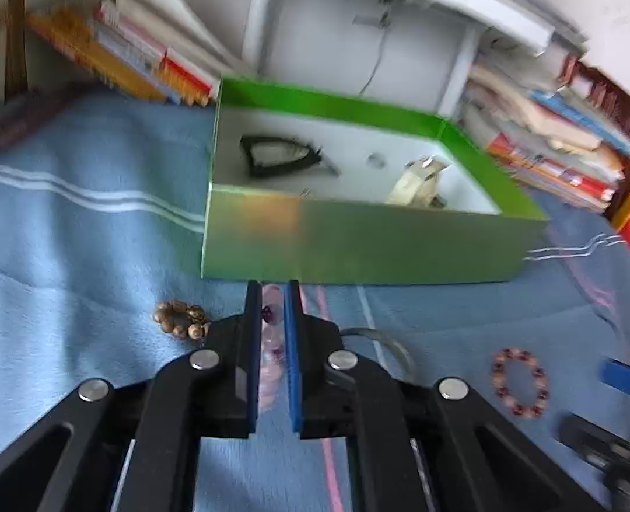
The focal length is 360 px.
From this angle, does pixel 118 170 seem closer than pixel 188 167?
Yes

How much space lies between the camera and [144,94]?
380 mm

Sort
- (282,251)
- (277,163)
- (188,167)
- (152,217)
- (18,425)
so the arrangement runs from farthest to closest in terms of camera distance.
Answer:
(277,163), (188,167), (152,217), (282,251), (18,425)

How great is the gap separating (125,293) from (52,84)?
0.381m

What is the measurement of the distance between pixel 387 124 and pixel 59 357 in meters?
0.388

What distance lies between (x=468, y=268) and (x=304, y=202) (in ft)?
0.521

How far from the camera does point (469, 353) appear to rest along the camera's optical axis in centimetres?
23.8

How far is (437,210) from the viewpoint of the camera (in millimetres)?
220

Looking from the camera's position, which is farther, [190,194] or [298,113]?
[298,113]

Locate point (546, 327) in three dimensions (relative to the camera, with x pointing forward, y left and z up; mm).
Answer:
(277, -214, -74)

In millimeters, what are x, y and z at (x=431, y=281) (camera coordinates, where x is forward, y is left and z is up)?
(276, -93, -22)

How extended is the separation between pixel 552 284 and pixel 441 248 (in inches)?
7.48

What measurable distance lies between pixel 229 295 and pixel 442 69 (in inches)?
22.31

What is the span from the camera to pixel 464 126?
22.41 inches

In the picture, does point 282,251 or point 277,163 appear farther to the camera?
point 277,163

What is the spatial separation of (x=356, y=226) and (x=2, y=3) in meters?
0.396

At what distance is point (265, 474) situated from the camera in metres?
0.150

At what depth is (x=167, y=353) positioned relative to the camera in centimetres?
18.0

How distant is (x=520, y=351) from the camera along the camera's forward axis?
0.247 m

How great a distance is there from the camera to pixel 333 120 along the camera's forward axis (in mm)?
377

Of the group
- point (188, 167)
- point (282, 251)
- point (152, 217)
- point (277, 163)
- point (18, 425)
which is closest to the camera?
point (18, 425)

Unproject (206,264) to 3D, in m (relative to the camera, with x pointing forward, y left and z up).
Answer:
(0.218, 0.067, -0.006)

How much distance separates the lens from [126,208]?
9.77 inches
